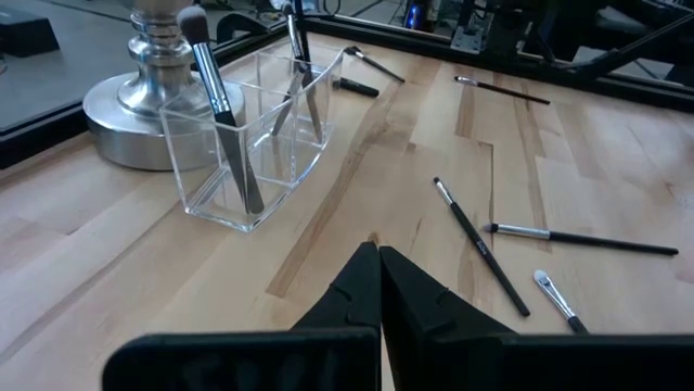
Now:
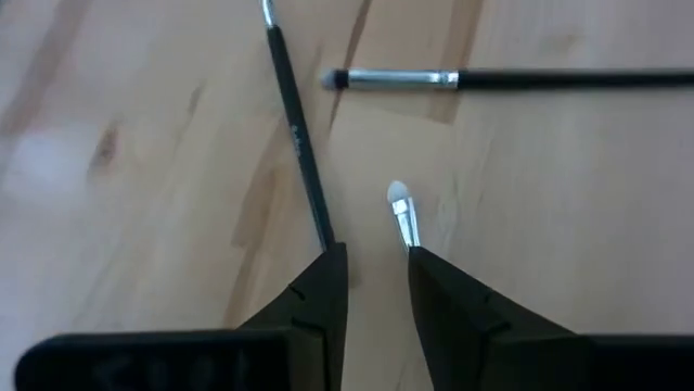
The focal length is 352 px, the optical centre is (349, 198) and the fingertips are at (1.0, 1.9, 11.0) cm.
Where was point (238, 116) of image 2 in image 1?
[443, 236]
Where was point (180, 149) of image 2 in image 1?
[416, 245]
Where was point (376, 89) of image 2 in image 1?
[510, 234]
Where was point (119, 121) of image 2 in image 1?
[378, 229]
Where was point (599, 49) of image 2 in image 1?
[605, 234]
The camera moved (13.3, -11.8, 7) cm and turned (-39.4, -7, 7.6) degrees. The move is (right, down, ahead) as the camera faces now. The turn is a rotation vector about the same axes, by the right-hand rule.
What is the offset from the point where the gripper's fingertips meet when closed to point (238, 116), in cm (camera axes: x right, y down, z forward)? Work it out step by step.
In image 1: (443, 236)
Lens distortion: small
Corrected for the turn = (443, 236) rotated by (39.4, 7, -7.6) degrees = (504, -59)
Disparity in x = 504 - 238 = 266 px
Pixels from centre = 504 - 349 = 155 px
Depth = (focal length * move right - pixels from centre * move ahead) / disparity = (352 * 13.3 - 155 * 7) / 266 = (4681.6 - 1085) / 266 = 3596.6 / 266 = 13.5 cm
Right of the camera = (x - centre x) * depth / focal length = (238 - 349) * 13.5 / 352 = -4.3 cm
Down from the camera = (y - centre y) * depth / focal length = (116 - 198) * 13.5 / 352 = -3.1 cm
Offset = (right, down, depth) - fingertips = (-4.3, -3.1, 13.5) - (1.0, 1.9, 11.0) = (-5.3, -5.0, 2.5) cm
Is that point where the fingertips would close? no
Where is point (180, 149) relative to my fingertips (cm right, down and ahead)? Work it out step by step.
In image 1: (416, 245)
Lens distortion: small
Corrected for the turn = (416, 245) rotated by (39.4, 7, -7.6) degrees = (468, -39)
Disparity in x = 468 - 180 = 288 px
Pixels from centre = 468 - 349 = 119 px
Depth = (focal length * move right - pixels from centre * move ahead) / disparity = (352 * 13.3 - 119 * 7) / 288 = (4681.6 - 833) / 288 = 3848.6 / 288 = 13.4 cm
Right of the camera = (x - centre x) * depth / focal length = (180 - 349) * 13.4 / 352 = -6.4 cm
Down from the camera = (y - centre y) * depth / focal length = (149 - 198) * 13.4 / 352 = -1.9 cm
Offset = (right, down, depth) - fingertips = (-6.4, -1.9, 13.4) - (1.0, 1.9, 11.0) = (-7.4, -3.8, 2.4) cm
Is that point where the fingertips would close? no
